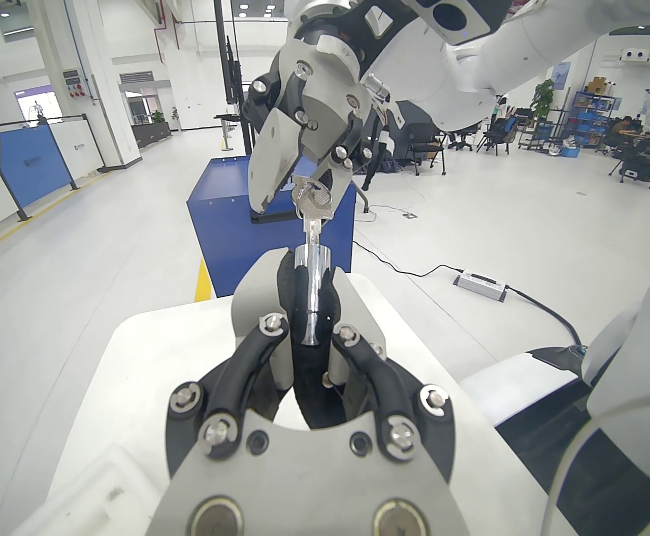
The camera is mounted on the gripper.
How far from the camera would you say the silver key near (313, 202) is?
0.14 m

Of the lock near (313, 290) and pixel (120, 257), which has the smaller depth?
The lock near (313, 290)

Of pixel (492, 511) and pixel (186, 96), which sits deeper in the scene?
Pixel (186, 96)

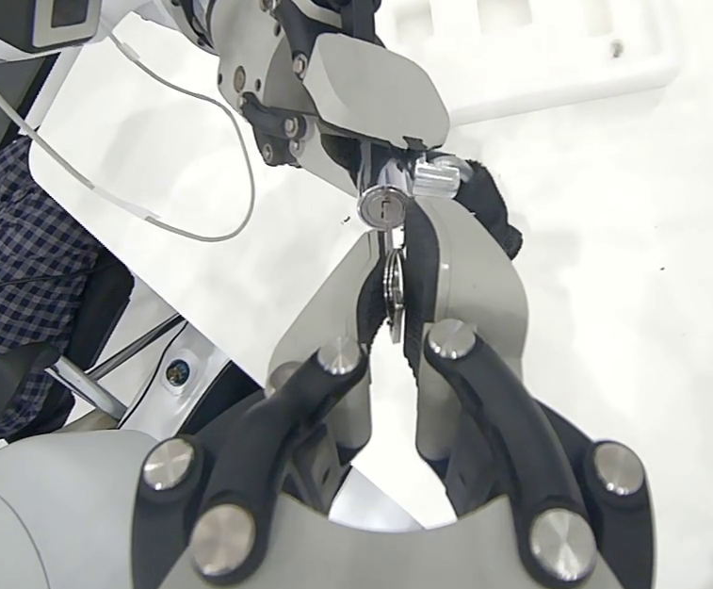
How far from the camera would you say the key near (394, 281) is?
0.11 m

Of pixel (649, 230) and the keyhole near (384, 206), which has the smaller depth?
The keyhole near (384, 206)

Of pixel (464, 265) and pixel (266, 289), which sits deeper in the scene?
Pixel (266, 289)

